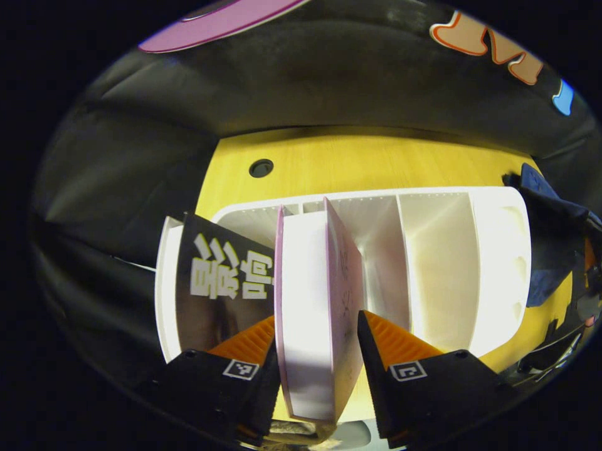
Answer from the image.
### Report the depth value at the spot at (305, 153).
38.6 cm

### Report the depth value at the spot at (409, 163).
35.8 cm

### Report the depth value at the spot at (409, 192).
15.9 cm

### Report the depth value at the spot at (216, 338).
11.0 cm

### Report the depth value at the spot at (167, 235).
12.6 cm

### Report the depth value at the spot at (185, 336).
8.9 cm

